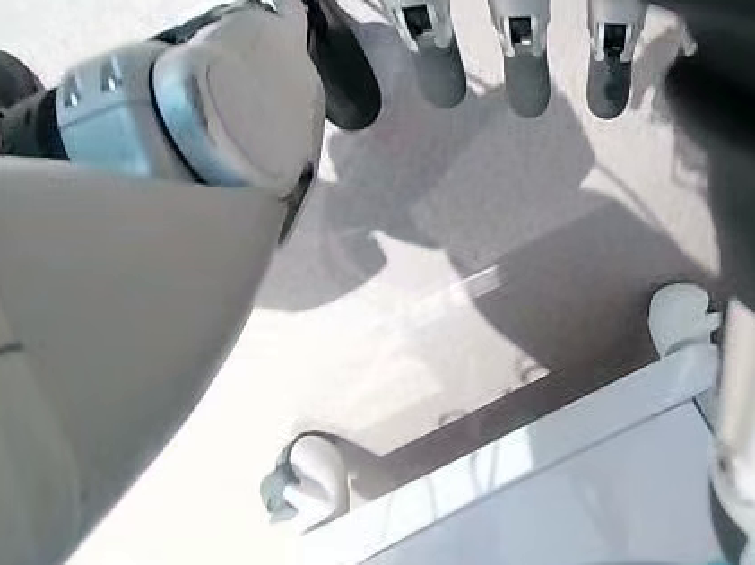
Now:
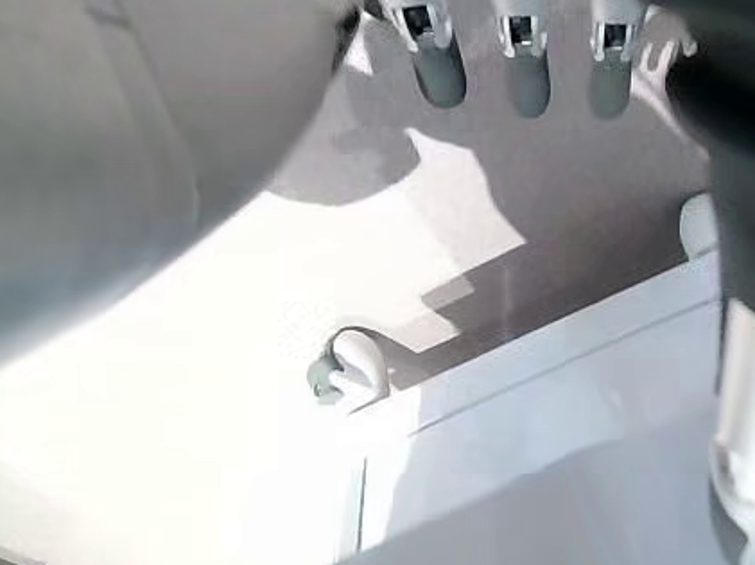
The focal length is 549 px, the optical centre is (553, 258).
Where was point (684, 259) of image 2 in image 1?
[655, 357]
